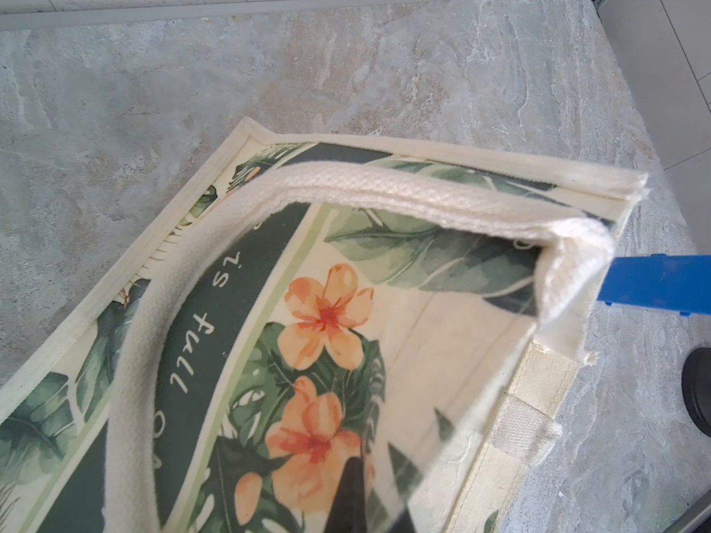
In this photo, of the spot at (615, 323) and the spot at (266, 498), the one closer to the camera is the spot at (266, 498).
The estimated distance from the spot at (266, 498) to the spot at (288, 243) is 9.9 centimeters.
The spot at (509, 65) sits deeper in the scene than the spot at (87, 264), by 16.5 centimeters.
From the camera's viewpoint, the closer of the spot at (288, 243) and the spot at (342, 375) is the spot at (342, 375).
The spot at (363, 413) has a depth from the camera of 11.9 centimeters.
